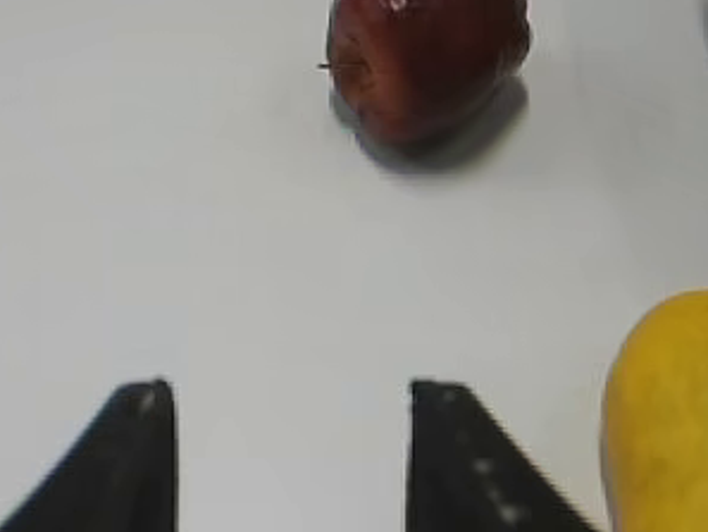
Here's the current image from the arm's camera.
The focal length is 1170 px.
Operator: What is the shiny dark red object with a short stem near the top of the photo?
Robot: A red apple
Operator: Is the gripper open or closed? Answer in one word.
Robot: Open
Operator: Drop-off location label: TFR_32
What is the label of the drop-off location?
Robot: The drop-off location is labelled TFR_32.
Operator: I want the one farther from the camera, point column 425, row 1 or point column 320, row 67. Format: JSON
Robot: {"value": "point column 320, row 67"}
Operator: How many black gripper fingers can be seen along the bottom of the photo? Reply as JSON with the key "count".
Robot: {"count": 2}
